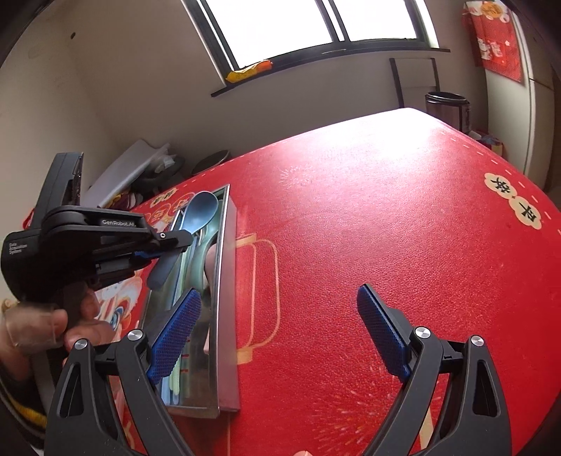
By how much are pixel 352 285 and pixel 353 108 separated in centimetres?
120.6

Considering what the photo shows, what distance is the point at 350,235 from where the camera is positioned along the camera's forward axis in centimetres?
20.9

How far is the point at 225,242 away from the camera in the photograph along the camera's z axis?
0.745ft

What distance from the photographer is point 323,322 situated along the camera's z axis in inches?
6.12

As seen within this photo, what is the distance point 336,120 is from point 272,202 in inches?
41.04

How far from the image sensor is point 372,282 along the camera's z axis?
163mm

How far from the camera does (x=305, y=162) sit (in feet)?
1.176

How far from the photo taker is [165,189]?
111.0 centimetres

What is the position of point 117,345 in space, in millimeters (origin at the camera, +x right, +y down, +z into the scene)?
(-61, 43, 59)

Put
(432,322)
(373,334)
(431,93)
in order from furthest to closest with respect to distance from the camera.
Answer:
(431,93), (432,322), (373,334)

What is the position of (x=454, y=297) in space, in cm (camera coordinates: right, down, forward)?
(13.9, 4.9, 12.0)

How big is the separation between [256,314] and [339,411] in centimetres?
10.9

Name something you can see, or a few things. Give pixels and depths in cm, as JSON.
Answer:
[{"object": "blue spoon", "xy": [200, 212], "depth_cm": 26.0}, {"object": "red tablecloth", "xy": [386, 228], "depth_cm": 19.7}, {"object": "tray", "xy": [224, 302], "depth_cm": 17.1}]

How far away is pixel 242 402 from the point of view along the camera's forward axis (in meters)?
0.126

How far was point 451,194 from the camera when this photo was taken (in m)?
0.189

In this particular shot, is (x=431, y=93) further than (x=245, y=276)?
Yes

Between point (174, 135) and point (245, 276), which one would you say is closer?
point (245, 276)

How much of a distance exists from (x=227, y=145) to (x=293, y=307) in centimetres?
118.4
